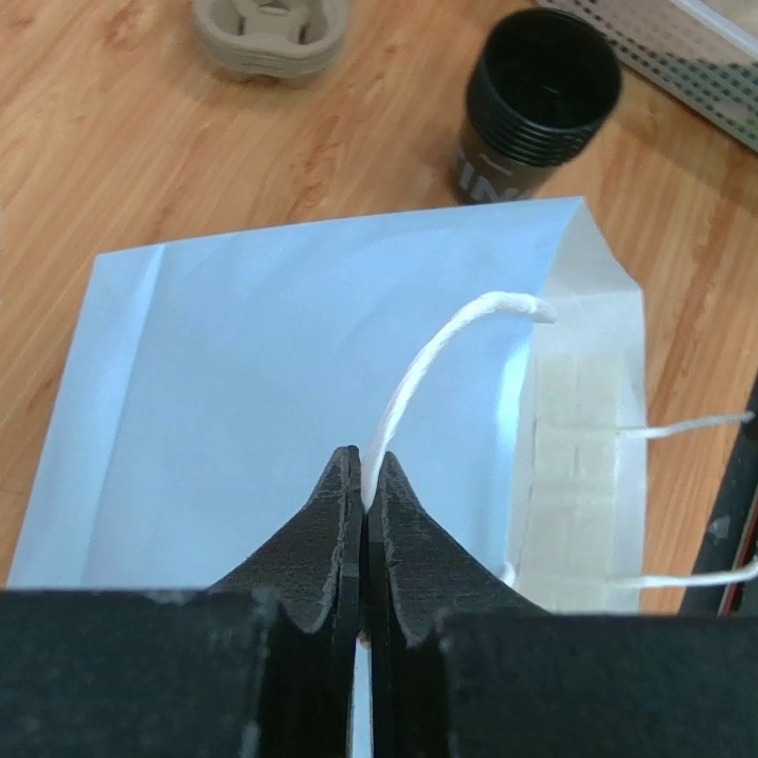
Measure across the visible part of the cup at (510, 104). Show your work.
True size ≈ 8.3 cm
Edges: (466, 85), (592, 140)
Size in pixels = √((592 − 466)² + (140 − 85)²) = 137 px
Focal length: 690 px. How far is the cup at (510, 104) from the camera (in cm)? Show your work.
Distance = focal length × true size ÷ size in pixels = 690 × 8.3 ÷ 137 = 41.8 cm
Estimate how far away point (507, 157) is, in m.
0.428
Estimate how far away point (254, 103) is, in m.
0.517
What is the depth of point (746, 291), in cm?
53.7
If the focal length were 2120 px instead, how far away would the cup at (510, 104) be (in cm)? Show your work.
Distance = focal length × true size ÷ size in pixels = 2120 × 8.3 ÷ 137 = 128.4 cm
